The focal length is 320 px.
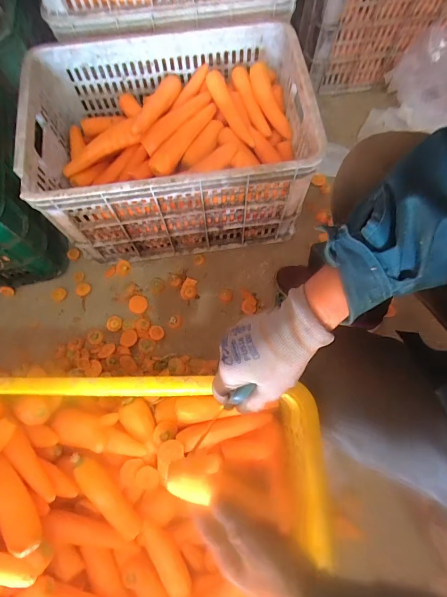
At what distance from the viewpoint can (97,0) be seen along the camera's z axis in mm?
708

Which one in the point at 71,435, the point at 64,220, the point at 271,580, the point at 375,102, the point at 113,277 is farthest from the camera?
the point at 375,102

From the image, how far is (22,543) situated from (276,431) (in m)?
0.360

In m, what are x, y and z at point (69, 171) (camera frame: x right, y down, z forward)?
(-0.350, -0.288, 0.730)

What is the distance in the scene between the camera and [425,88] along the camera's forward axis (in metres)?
0.850

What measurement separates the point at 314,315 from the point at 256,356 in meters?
0.063

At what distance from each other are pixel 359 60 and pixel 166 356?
0.920 meters

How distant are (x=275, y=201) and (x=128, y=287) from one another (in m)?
0.403

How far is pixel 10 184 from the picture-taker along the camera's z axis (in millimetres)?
617

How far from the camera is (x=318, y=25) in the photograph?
819 mm

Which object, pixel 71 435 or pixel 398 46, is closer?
pixel 71 435

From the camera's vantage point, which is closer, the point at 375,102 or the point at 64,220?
the point at 64,220

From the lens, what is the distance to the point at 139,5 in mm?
719

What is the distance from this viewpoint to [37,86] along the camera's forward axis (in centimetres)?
68.2

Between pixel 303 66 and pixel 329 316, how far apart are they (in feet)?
1.847

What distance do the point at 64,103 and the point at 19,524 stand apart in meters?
0.864

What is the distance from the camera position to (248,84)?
0.705m

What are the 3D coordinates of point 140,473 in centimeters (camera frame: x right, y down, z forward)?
(-13.0, 27.6, 50.7)

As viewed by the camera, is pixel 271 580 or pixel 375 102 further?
pixel 375 102

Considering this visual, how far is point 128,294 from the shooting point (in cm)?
78.0

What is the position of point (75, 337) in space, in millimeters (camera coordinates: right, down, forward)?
(-344, 92, 750)

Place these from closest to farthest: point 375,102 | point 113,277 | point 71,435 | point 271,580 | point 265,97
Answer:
point 271,580 < point 71,435 < point 265,97 < point 113,277 < point 375,102

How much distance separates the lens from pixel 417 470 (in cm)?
38.8
